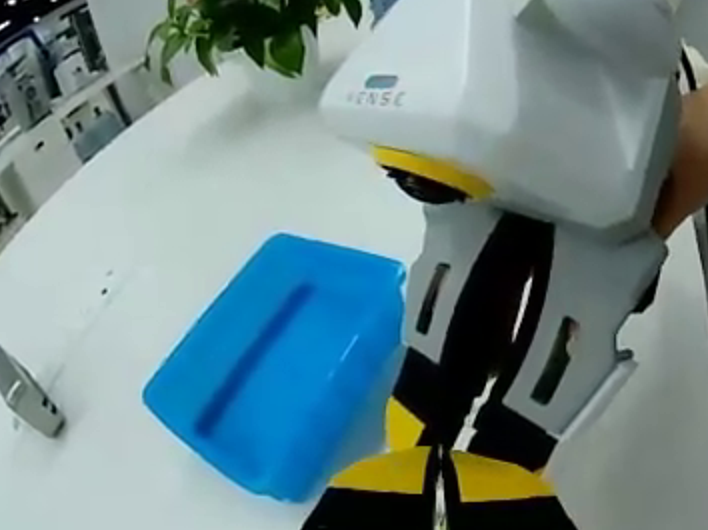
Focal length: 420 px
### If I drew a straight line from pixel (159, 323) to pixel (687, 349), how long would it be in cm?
43.8 centimetres.

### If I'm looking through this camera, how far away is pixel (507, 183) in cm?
7.1 centimetres.

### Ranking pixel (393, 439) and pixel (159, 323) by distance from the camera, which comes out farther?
Pixel (159, 323).

